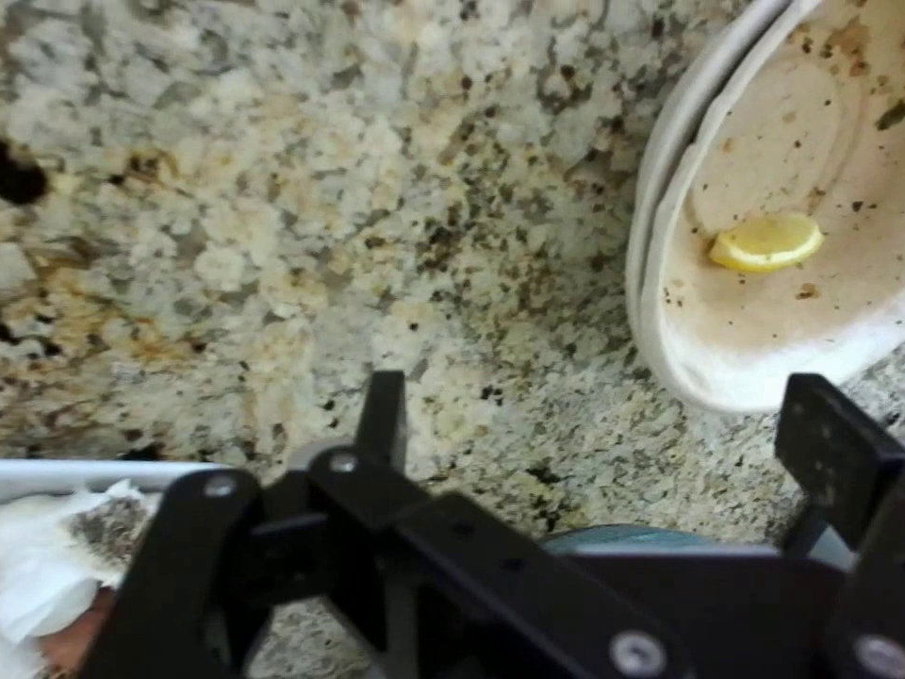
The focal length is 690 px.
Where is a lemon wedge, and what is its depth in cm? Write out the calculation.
Position in the image: (769, 243)
Endpoints: (709, 258), (820, 230)
Apparent size = sqrt((820 - 709)^2 + (258 - 230)^2) = 114 px
Real size ≈ 5.6 cm
Depth = focal length * real size / apparent size = 690 * 5.6 / 114 = 33.9 cm
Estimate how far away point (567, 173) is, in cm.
28.6
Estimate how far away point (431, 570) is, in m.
0.087
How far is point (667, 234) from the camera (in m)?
0.231
